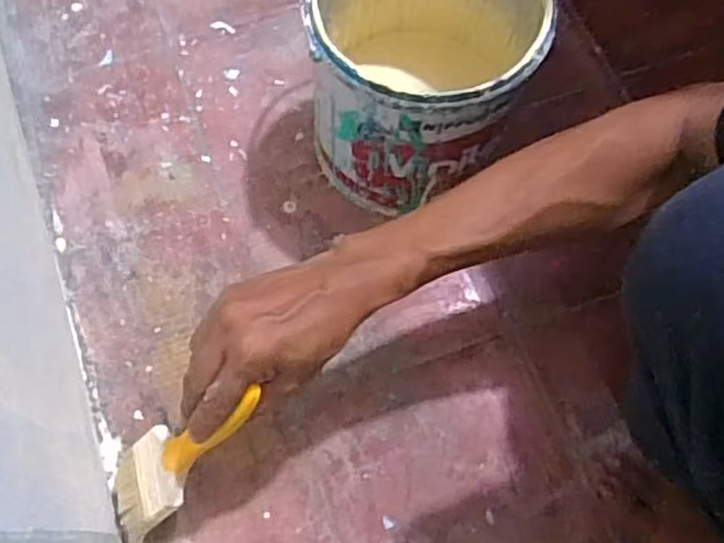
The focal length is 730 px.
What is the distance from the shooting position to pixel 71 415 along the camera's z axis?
558mm

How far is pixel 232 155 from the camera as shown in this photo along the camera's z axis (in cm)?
70.6

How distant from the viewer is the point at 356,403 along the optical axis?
624mm

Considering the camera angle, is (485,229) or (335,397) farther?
(335,397)

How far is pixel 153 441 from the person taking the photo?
520 millimetres

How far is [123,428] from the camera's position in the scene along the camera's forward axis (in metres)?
0.608

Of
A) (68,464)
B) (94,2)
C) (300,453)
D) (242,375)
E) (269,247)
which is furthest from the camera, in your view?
(94,2)

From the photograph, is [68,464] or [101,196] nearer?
[68,464]

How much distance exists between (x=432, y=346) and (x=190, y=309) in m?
0.216

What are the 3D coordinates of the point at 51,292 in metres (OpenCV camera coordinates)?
(-0.278, 0.019, 0.633)

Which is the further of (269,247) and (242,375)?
(269,247)

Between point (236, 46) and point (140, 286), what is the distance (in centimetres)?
27.5

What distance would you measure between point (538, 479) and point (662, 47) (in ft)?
1.540

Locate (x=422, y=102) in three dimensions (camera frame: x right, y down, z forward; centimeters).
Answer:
(4.1, -11.8, 52.0)

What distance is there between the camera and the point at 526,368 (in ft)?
2.107

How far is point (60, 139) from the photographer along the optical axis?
2.316 ft

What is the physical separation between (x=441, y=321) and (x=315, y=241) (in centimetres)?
13.5

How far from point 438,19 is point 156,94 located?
28.9cm

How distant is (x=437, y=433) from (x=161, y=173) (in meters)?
0.353

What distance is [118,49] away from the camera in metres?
0.745

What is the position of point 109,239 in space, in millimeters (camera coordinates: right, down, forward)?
(-238, -30, 671)

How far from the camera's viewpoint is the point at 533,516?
0.596 m

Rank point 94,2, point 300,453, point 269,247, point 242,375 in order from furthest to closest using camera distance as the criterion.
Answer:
point 94,2
point 269,247
point 300,453
point 242,375
